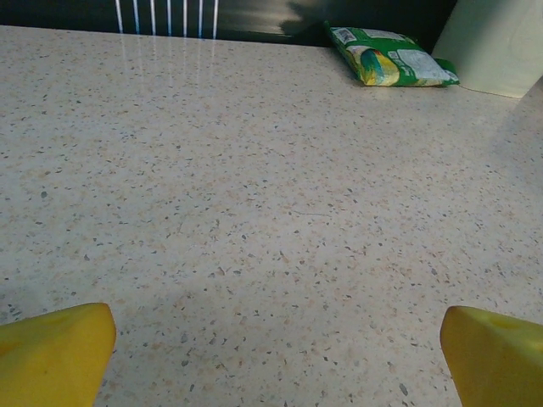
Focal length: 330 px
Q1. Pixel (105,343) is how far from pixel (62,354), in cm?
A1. Estimated: 1.8 centimetres.

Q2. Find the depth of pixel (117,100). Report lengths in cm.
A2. It's about 28.2 centimetres away.

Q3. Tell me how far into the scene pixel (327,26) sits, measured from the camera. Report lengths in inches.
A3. That's 17.6 inches.

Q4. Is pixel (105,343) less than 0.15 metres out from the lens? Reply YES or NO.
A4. YES

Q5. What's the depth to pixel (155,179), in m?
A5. Roughly 0.229 metres.

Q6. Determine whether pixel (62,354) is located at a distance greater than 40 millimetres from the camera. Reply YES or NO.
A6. YES

